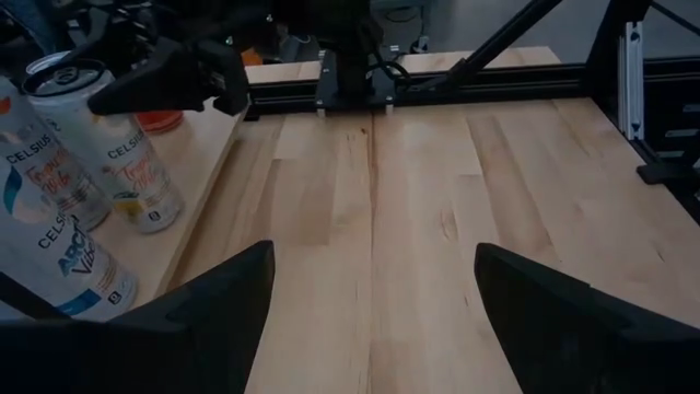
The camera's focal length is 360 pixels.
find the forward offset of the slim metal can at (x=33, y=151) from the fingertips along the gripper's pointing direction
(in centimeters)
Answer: 20.0 centimeters.
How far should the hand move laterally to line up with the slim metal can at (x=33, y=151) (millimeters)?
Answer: 285 millimeters left.
